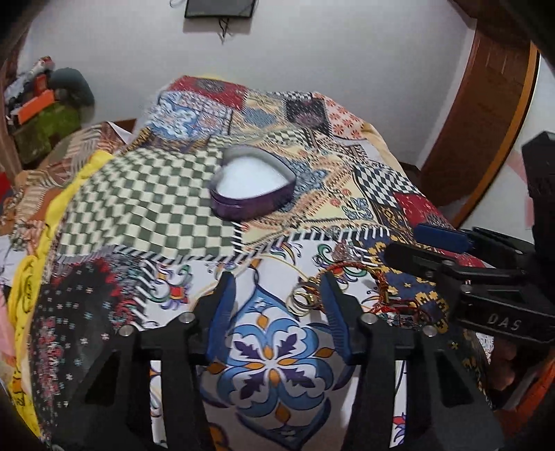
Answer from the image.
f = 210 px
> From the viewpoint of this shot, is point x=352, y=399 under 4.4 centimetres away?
no
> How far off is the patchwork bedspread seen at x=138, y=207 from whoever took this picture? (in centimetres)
19.7 centimetres
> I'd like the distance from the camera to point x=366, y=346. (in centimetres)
6.3 centimetres
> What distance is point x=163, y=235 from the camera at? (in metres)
0.196 metres
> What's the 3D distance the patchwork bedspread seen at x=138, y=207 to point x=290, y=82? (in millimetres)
1376 millimetres
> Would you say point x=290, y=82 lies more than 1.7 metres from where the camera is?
no
